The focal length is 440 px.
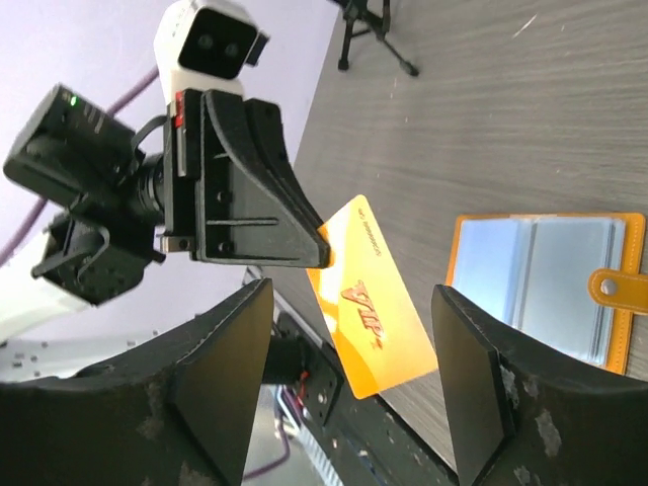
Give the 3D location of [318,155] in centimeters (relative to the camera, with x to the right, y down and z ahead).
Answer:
(-0.7, -13.7, 68.7)

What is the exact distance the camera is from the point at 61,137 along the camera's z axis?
11.57 inches

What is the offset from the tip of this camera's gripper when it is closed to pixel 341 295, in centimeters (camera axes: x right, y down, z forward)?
(0.1, 0.8, 6.3)

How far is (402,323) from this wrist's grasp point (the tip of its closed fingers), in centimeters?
4.7

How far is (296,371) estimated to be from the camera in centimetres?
56.1

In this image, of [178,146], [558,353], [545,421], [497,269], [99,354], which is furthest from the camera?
[99,354]

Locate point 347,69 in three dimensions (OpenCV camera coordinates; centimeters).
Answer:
(3.7, -26.1, 65.7)

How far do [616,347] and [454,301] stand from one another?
19.9cm

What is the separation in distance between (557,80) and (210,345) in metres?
0.351

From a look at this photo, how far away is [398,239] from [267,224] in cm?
25.6

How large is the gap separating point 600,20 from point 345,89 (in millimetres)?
390

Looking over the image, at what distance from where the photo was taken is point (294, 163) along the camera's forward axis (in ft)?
2.574

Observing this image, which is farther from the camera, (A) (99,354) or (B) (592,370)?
(A) (99,354)

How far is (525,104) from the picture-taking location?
1.158ft

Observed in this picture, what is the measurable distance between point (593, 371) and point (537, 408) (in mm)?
21

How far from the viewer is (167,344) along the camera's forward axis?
0.093 m

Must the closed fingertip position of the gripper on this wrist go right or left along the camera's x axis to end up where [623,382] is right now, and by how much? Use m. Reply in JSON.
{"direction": "right", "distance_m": 0.037}

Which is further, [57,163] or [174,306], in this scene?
[174,306]

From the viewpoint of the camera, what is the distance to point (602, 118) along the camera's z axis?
0.292 m

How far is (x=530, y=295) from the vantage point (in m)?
0.305

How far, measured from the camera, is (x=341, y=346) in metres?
0.213

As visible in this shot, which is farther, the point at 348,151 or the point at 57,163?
the point at 348,151

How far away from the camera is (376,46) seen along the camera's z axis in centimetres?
59.6

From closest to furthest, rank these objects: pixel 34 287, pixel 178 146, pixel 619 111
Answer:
pixel 178 146 < pixel 619 111 < pixel 34 287

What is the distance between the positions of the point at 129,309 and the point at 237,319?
73.4 cm

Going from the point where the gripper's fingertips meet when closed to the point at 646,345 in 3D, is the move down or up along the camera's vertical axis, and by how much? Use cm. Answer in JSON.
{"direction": "down", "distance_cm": 4.3}

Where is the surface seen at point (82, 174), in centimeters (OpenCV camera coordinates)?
(-16.2, -4.6, 30.6)
